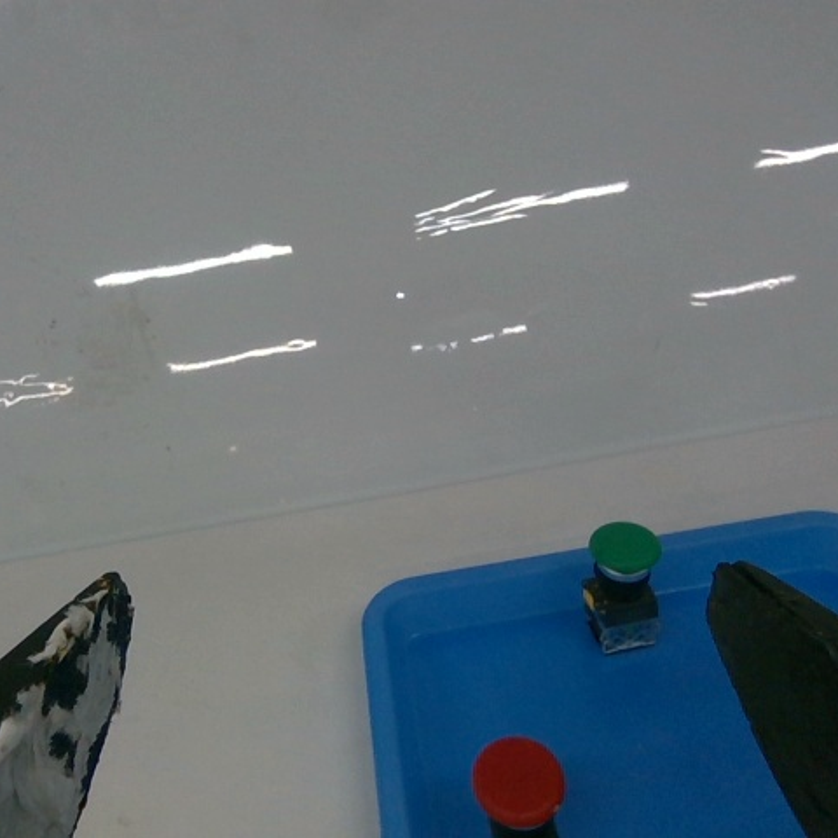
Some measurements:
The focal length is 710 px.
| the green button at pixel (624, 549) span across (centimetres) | 3.8 |
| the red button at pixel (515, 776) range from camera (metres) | 0.295 |
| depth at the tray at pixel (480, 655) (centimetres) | 43.2 |
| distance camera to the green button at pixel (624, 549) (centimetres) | 38.8 |
